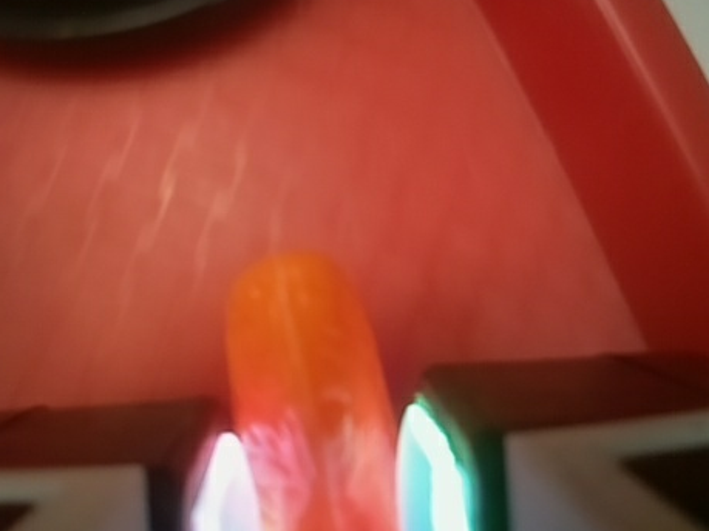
Operator: Give me the range from the camera to point <525, 340>.
Robot: The distance from the camera to point <525, 340> is 8.9 centimetres.
Operator: Distance between the red tray floor located at <91, 233> and point <447, 202> please
Robot: The segment joining the red tray floor located at <91, 233> and point <447, 202> has a length of 5.9 centimetres.
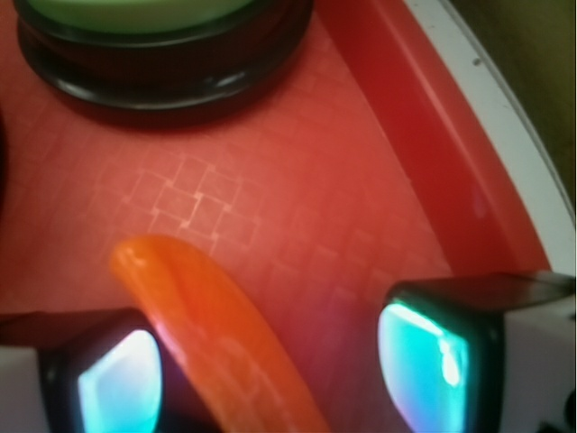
Operator: Give me the range from the camera to the red tray located at <270, 208>.
Robot: The distance from the camera to the red tray located at <270, 208> is 8.0 centimetres.
Operator: Distance between point <330, 152> and the red tray located at <270, 208> please
Robot: The segment joining point <330, 152> and the red tray located at <270, 208> has a length of 2.5 centimetres.
